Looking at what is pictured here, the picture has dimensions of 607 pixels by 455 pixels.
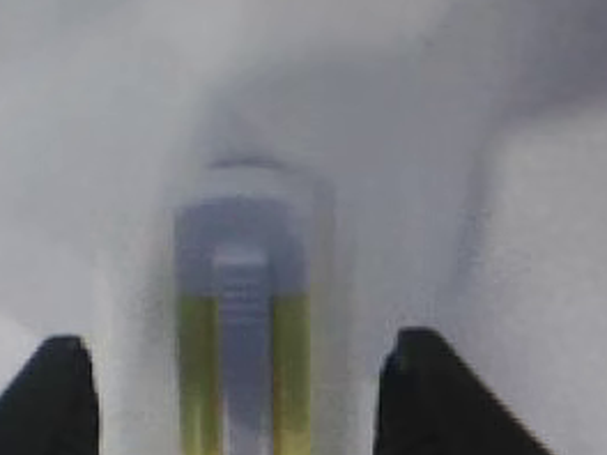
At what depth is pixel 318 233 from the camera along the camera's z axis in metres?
0.134

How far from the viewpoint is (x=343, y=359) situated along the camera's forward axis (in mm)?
139

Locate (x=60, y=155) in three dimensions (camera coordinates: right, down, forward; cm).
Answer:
(-2.8, -0.8, 13.1)

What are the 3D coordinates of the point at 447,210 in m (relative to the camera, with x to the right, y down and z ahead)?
(0.017, -0.002, 0.132)

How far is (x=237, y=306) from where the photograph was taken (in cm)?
12.2

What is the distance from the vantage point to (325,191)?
0.432ft

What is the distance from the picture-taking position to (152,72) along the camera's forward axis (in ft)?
0.417

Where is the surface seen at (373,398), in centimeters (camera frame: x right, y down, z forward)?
(0.8, 2.1, 14.1)

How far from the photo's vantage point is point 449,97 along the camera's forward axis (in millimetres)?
128

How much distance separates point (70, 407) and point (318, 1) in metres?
0.052

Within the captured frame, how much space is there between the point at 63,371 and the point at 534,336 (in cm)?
5.9

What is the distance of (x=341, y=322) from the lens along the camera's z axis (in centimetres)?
13.7

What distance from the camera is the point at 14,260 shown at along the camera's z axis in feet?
0.445

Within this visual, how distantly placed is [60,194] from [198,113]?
19mm

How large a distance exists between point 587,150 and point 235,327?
4.5 centimetres

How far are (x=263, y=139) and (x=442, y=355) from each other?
1.34 inches

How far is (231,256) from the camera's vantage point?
12.1 cm

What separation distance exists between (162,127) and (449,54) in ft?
0.111
